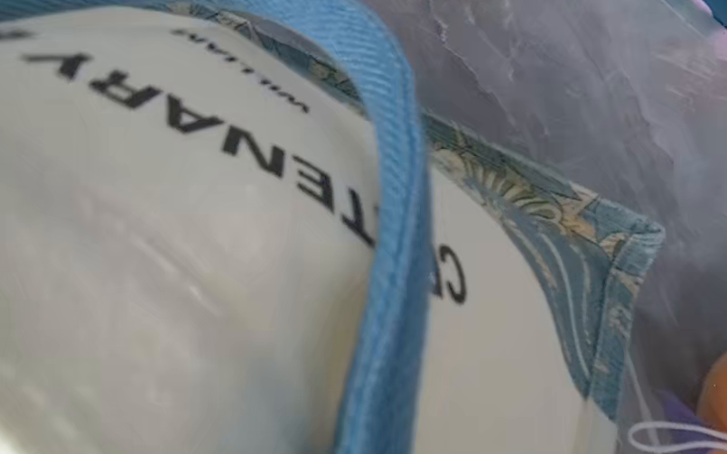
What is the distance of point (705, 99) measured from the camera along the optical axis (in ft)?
1.41

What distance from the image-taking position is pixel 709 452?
308 mm

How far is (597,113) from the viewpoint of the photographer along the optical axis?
407 millimetres

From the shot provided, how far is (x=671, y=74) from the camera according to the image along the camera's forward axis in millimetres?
429

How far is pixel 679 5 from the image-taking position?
1.460 ft

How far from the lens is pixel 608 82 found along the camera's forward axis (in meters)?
0.42
